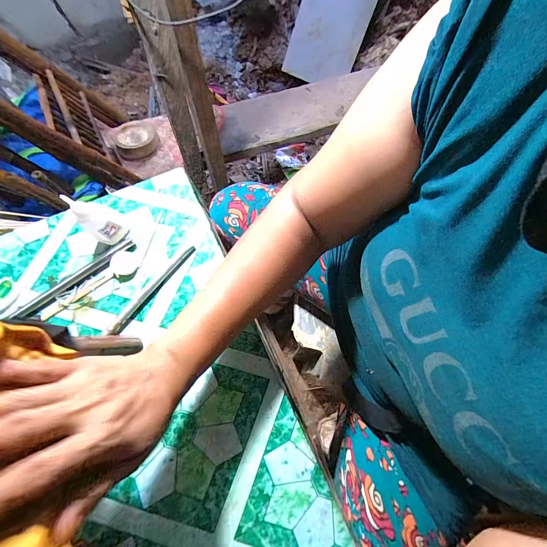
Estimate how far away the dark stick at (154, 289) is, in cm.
39.5
